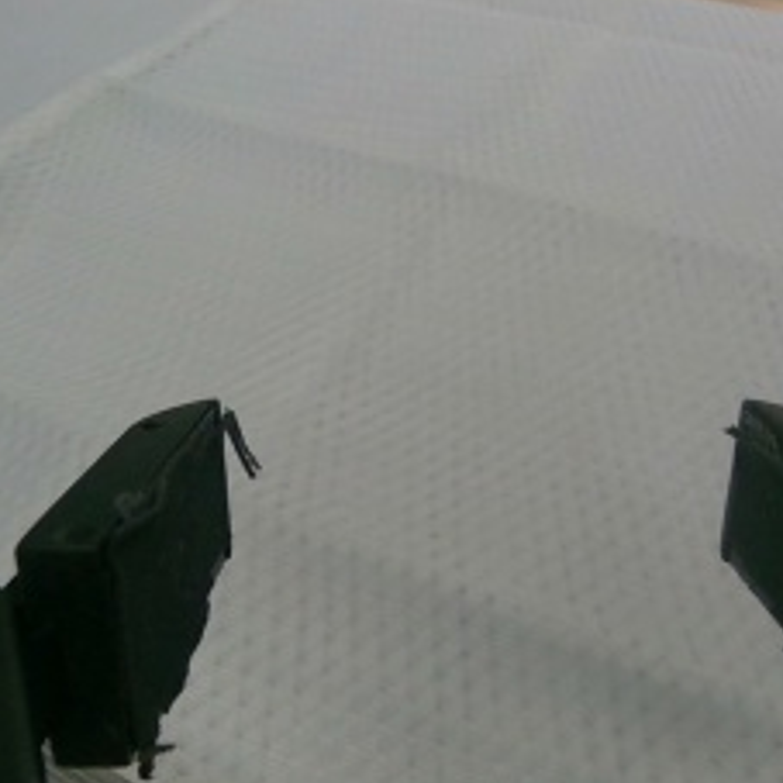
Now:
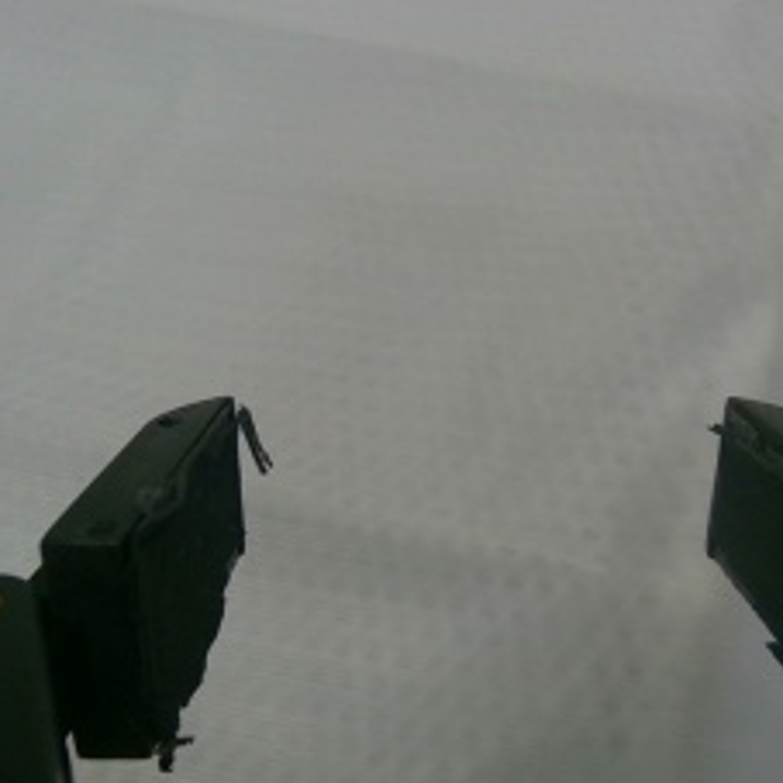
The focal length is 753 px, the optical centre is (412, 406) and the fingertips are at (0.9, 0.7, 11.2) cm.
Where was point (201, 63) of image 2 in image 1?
[450, 217]
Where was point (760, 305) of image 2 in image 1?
out of view
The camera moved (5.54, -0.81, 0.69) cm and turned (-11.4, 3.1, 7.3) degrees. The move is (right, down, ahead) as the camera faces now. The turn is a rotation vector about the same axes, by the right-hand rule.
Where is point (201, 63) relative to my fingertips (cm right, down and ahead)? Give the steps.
In image 1: (450, 217)
Lens distortion: small
With the camera's turn undone = (450, 217) rotated by (11.4, -3.1, -7.3) degrees = (374, 47)
Parallax in x = 374 - 201 = 173 px
Pixels from centre = 374 - 412 = -38 px
Depth = (focal length × move right - pixels from centre × move ahead) / parallax = (753 × 5.54 - (-38) × 0.69) / 173 = (4171.62 - (-26.22)) / 173 = 4197.84 / 173 = 24.3 cm
Right of the camera = (x - centre x) × depth / focal length = (201 - 412) × 24.3 / 753 = -6.8 cm
Down from the camera = (y - centre y) × depth / focal length = (63 - 406) × 24.3 / 753 = -11.1 cm
From the fingertips = (right, down, depth) - fingertips = (-6.8, -11.1, 24.3) - (0.9, 0.7, 11.2) = (-7.7, -11.8, 13.1) cm
Would the fingertips close on that exact spot? no
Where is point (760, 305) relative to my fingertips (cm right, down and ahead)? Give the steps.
In image 1: out of view, so can't triangulate
Estimated depth ≈ 19.8 cm
Right of the camera = (x - centre x) × depth / focal length = (760 - 412) × 19.8 / 753 = 9.2 cm
Down from the camera = (y - centre y) × depth / focal length = (305 - 406) × 19.8 / 753 = -2.7 cm
From the fingertips = (right, down, depth) - fingertips = (9.2, -2.7, 19.8) - (0.9, 0.7, 11.2) = (8.3, -3.4, 8.6) cm
Would the fingertips close on that exact spot? no
